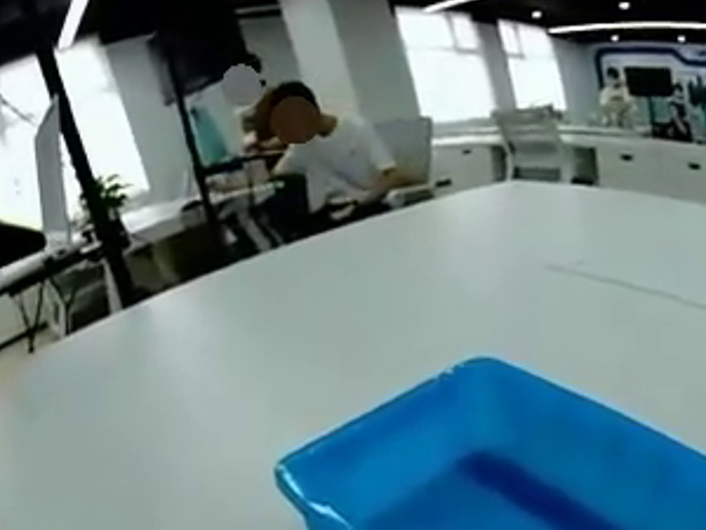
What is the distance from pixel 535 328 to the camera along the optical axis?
0.382 metres

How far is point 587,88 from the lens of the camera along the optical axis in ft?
21.629

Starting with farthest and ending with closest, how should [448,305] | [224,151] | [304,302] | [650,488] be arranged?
[224,151] → [304,302] → [448,305] → [650,488]

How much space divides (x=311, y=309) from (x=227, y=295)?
0.165 m

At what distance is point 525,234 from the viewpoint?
0.674 m

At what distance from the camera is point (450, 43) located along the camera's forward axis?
17.699 ft

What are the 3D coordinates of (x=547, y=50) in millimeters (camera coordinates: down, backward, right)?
(-3135, -6118, 2705)

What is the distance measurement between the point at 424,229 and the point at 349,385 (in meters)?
0.478

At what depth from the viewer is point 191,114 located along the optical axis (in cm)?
190.2

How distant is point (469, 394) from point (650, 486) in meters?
0.098

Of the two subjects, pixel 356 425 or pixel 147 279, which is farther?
pixel 147 279

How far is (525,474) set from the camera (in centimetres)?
21.2

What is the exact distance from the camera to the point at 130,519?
22.8 centimetres

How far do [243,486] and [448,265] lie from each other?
392 mm

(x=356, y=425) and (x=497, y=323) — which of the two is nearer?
(x=356, y=425)

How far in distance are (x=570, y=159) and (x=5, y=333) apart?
433.9 centimetres

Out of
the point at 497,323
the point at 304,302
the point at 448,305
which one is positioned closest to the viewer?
the point at 497,323

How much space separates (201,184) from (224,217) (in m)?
0.379

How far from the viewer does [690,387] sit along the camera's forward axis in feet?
0.884

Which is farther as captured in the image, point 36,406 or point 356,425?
point 36,406

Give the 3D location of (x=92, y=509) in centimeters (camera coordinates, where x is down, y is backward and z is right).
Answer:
(14.0, -24.0, -15.6)

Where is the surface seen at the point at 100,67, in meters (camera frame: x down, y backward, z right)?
(-1.918, -3.787, -2.065)

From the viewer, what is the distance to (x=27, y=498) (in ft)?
0.848
